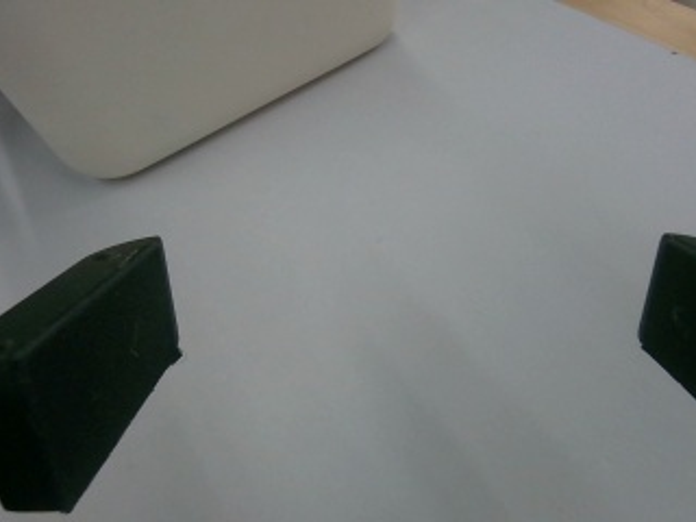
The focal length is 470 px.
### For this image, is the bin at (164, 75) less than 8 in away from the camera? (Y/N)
N.

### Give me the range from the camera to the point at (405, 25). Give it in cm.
36.0

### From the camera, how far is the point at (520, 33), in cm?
33.7

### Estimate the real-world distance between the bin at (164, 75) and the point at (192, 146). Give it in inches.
2.2

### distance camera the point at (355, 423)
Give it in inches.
7.4

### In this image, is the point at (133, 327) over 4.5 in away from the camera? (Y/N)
N.

